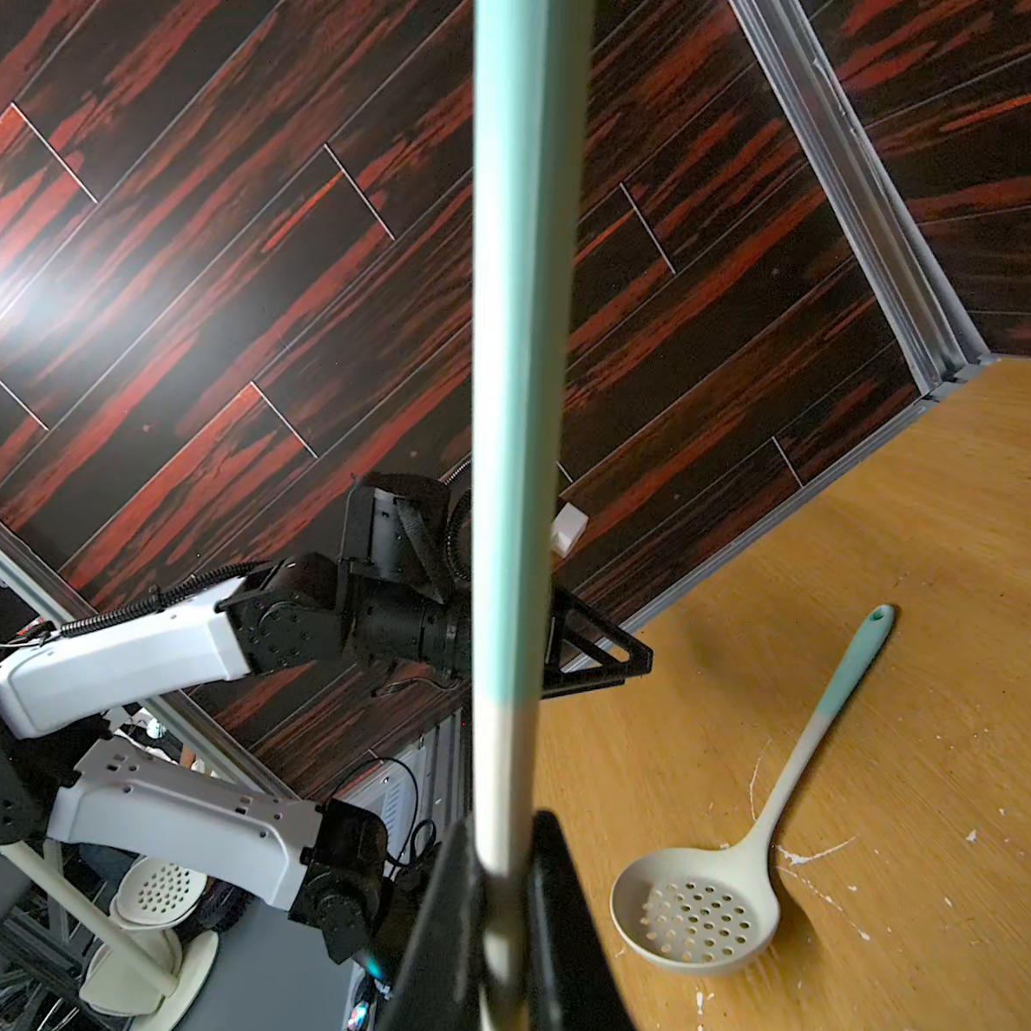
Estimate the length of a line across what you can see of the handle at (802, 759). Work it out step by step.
Real size ≈ 21.2 cm
Edges: (753, 850), (888, 605)
Apparent size = √((888 − 753)² + (850 − 605)²) = 280 px
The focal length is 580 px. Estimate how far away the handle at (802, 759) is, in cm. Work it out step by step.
Distance from the camera = focal length × real size ÷ apparent size = 580 × 21.2 ÷ 280 = 43.9 cm
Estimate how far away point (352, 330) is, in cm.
66.7
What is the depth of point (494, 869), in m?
0.08
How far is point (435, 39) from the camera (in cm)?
58.4
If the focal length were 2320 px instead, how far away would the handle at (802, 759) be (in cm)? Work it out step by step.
Distance from the camera = focal length × real size ÷ apparent size = 2320 × 21.2 ÷ 280 = 175.7 cm
